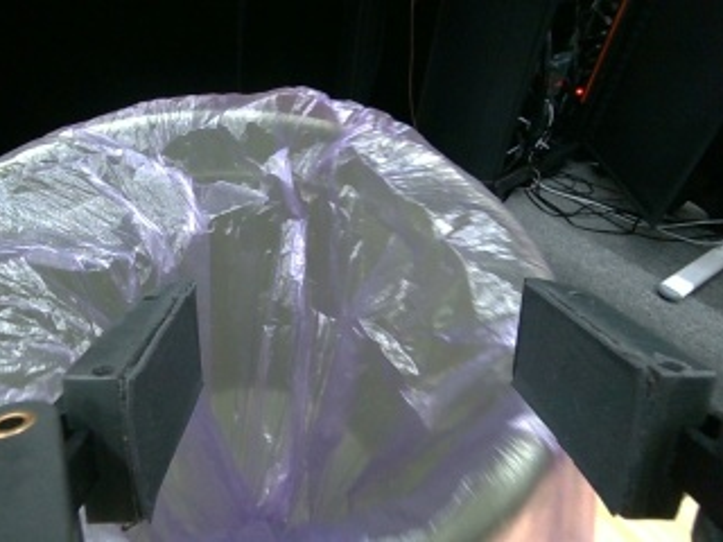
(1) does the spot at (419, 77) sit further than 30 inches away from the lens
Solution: yes
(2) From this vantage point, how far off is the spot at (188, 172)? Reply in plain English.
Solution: The z-distance from the camera to the spot at (188, 172) is 8.1 inches.
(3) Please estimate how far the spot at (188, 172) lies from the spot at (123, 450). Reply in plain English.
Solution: Measured in 3D, the distance from the spot at (188, 172) to the spot at (123, 450) is 6.4 inches.
